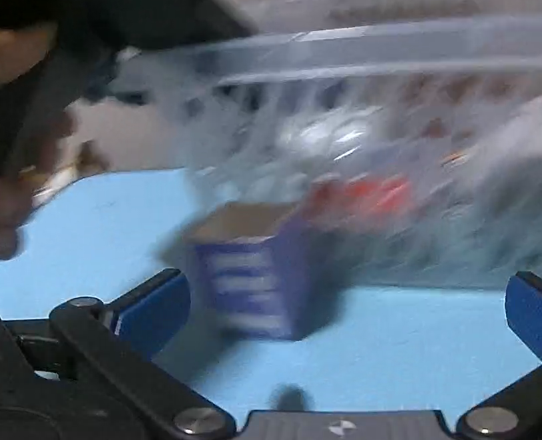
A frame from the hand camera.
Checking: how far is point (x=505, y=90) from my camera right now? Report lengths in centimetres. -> I'd say 16.9 centimetres.
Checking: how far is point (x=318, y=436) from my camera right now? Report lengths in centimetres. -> I'd say 5.8 centimetres.
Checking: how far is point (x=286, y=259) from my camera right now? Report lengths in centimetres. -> I'd say 20.0 centimetres.
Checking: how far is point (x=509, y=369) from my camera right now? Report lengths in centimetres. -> I'd say 17.0 centimetres.
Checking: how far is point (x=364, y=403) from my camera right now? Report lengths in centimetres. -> I'd say 17.4 centimetres.
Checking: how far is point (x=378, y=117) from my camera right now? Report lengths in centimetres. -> I'd say 19.2 centimetres.
